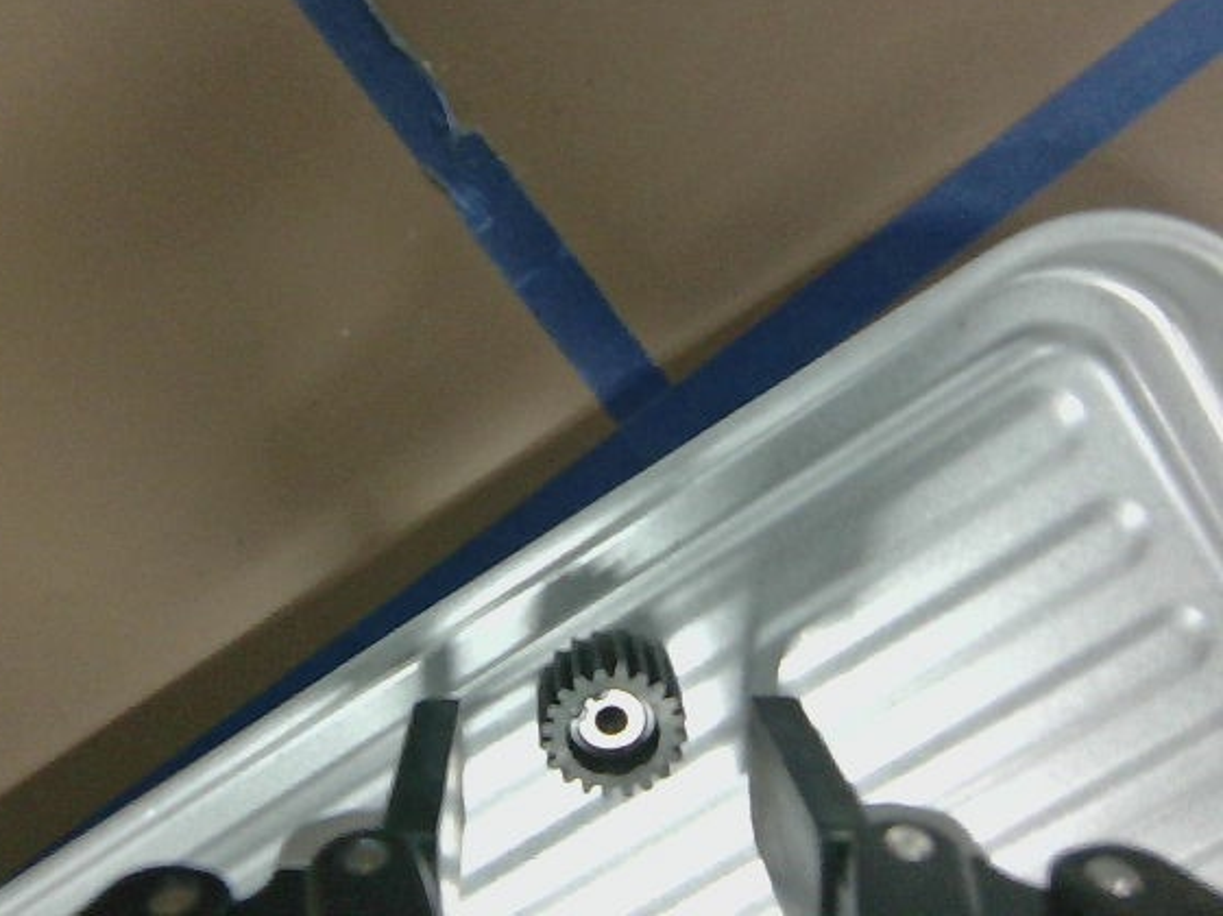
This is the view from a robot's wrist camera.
A grasp on the small dark toothed bearing gear requires a jaw opening of about 2.0 centimetres.
Measured from the camera, the small dark toothed bearing gear is 14.5 centimetres away.
